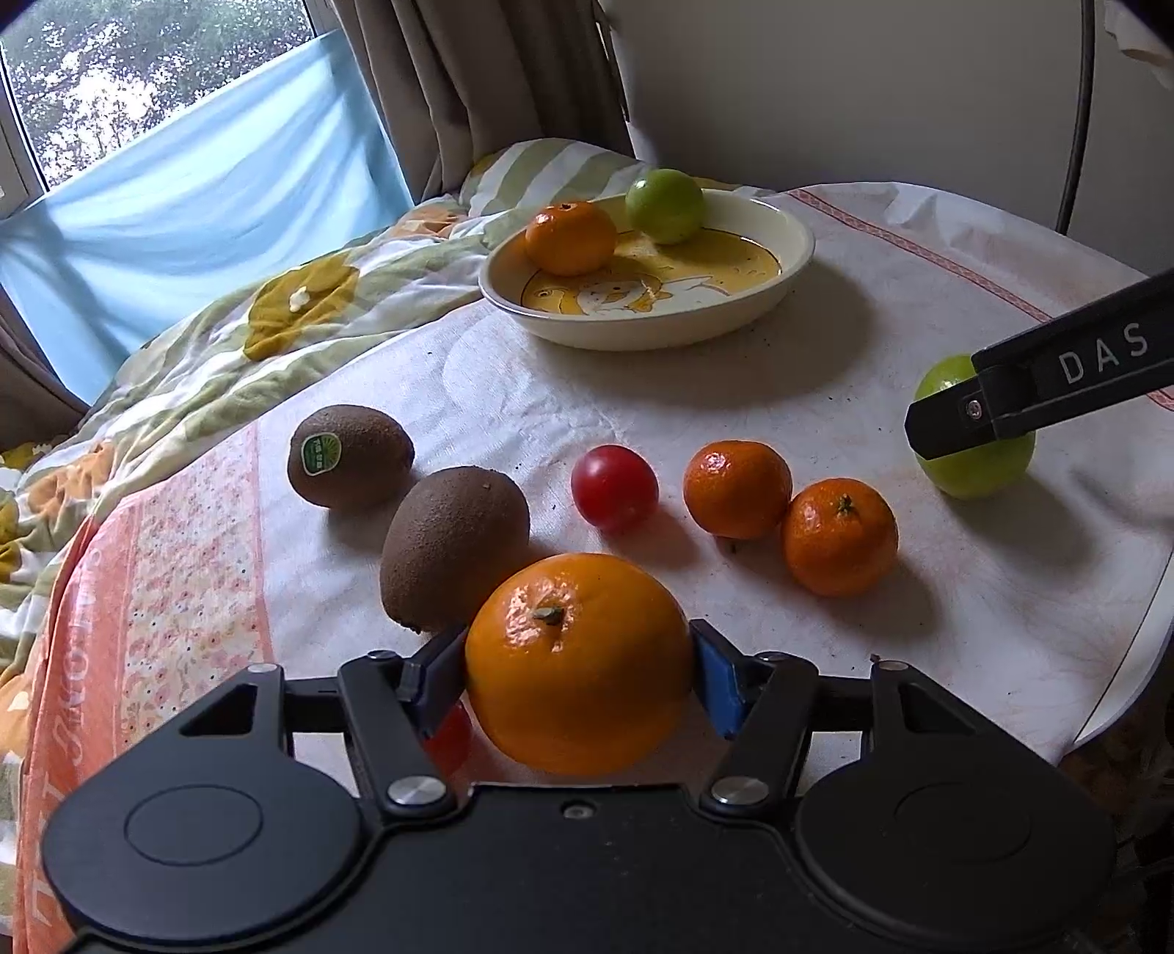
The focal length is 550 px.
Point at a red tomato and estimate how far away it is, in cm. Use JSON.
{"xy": [615, 487], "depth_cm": 19.0}
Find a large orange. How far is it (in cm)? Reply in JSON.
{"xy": [573, 646], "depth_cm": 11.6}
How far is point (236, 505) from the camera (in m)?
0.27
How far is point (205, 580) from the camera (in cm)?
23.5
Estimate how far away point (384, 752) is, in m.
0.07
